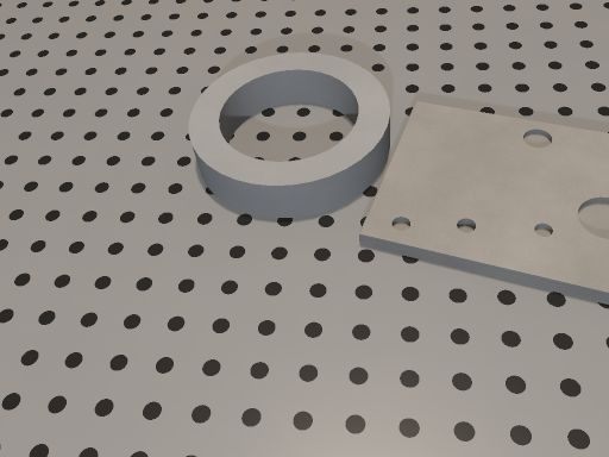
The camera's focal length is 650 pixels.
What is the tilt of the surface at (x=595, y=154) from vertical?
Roughly 90°.
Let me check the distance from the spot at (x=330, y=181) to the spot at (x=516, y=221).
Roughly 9 centimeters.
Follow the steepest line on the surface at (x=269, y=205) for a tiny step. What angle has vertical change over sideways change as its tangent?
Roughly 90°.
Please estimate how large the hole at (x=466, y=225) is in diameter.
Roughly 1 centimeter.
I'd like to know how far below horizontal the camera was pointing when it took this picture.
Roughly 49°.
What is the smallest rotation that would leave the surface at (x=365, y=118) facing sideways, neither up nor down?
Roughly 90°.
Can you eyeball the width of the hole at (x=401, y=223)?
Roughly 1 centimeter.
